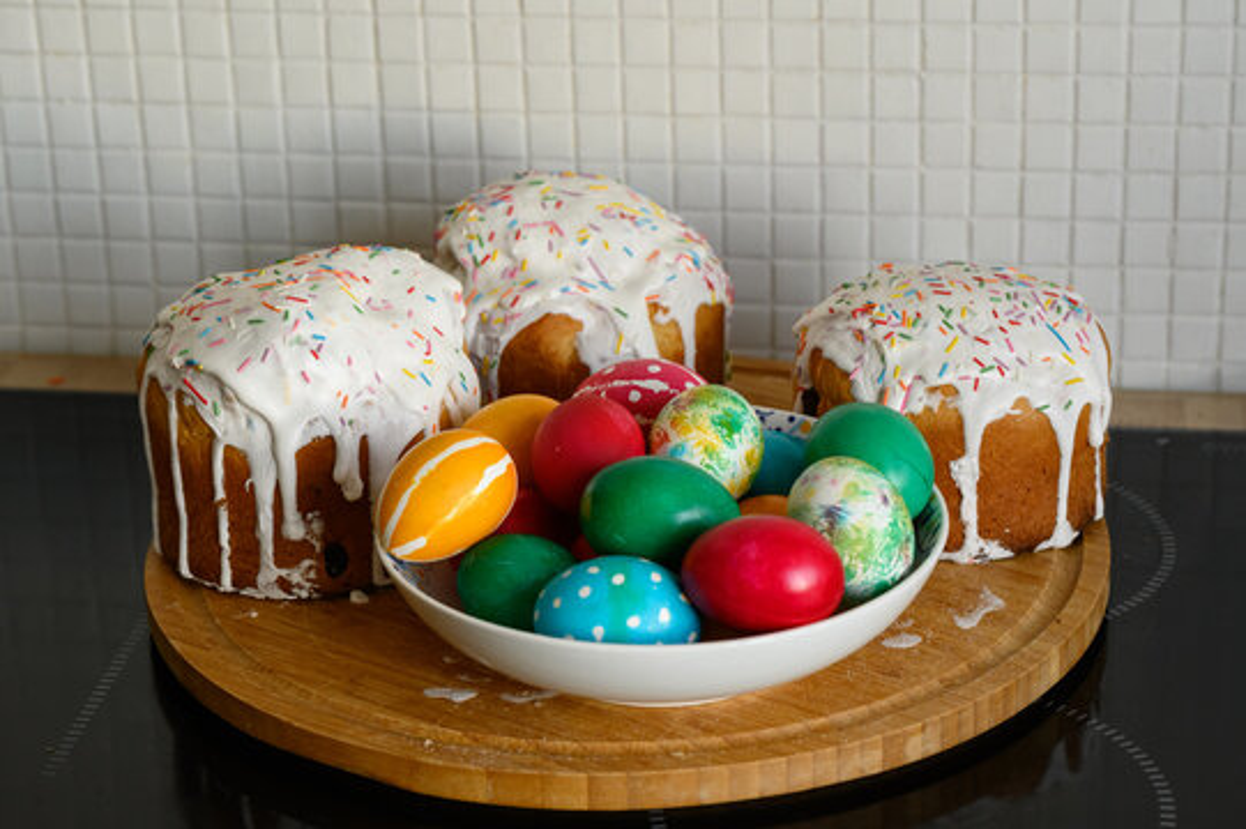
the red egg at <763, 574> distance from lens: 0.864 metres
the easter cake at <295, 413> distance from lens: 0.973 metres
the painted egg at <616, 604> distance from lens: 0.872 metres
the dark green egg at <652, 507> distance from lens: 0.897 metres
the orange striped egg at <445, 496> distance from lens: 0.907 metres
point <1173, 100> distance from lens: 1.186 metres
